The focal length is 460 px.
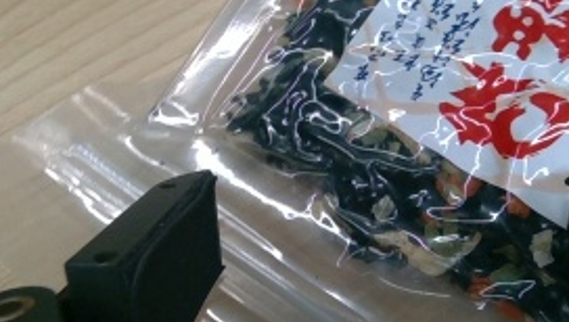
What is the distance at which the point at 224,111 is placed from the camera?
0.12 meters

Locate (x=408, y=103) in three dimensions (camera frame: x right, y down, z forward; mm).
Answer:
(30, -14, 105)

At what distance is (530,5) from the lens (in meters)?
0.10

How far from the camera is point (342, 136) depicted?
0.358 feet

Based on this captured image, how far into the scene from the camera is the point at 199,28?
0.460 ft

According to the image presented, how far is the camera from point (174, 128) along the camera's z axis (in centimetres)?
13.2

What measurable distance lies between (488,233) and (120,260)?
7.6 cm

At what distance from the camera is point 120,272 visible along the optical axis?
64 mm

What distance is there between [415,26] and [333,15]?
0.069ft

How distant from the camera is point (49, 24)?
14.7 cm

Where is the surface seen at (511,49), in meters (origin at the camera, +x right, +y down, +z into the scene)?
(0.054, -0.027, 0.103)

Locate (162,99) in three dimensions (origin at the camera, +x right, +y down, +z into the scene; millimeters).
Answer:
(-34, -17, 136)

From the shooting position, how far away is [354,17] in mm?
115

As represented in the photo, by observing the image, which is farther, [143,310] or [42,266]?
[42,266]

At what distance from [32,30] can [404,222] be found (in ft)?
0.40

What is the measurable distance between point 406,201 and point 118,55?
9.4cm

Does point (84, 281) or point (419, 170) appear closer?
point (84, 281)

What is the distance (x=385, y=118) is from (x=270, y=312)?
0.06m

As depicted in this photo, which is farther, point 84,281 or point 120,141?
point 120,141

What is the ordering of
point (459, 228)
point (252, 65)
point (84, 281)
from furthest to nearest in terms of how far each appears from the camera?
1. point (252, 65)
2. point (459, 228)
3. point (84, 281)

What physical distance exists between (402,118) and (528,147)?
0.03 m

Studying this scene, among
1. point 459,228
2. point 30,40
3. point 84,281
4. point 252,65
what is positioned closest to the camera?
point 84,281

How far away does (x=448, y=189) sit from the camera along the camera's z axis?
10.1 cm
